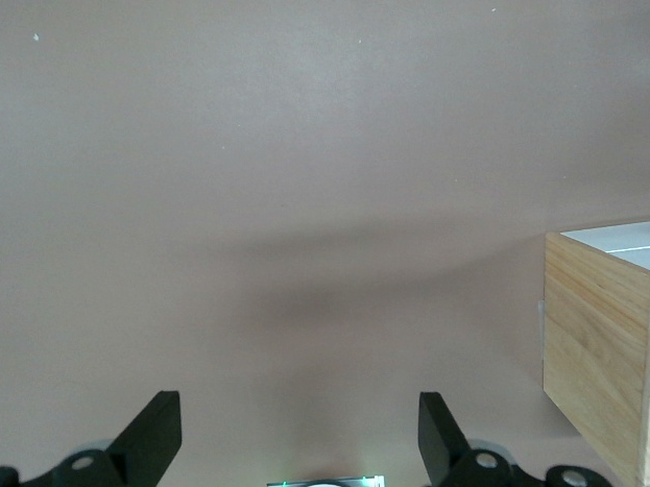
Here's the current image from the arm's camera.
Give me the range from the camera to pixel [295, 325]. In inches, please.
23.8 in.

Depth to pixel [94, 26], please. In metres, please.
0.503 m.

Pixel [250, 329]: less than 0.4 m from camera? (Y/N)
N.

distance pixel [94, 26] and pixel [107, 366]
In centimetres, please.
48.1 cm.

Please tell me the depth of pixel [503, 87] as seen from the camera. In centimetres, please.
51.6 cm.

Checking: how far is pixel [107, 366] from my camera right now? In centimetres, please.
62.5 cm.

